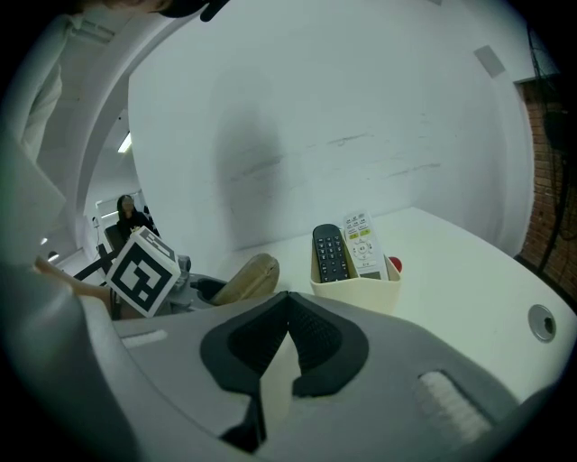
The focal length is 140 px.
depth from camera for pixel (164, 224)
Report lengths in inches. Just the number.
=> 22.0
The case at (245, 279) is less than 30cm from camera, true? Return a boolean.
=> True
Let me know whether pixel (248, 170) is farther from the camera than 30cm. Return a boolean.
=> True
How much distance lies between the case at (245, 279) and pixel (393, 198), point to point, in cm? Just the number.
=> 52.2
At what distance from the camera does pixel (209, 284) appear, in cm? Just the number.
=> 20.3
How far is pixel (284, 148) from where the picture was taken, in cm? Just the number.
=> 39.8
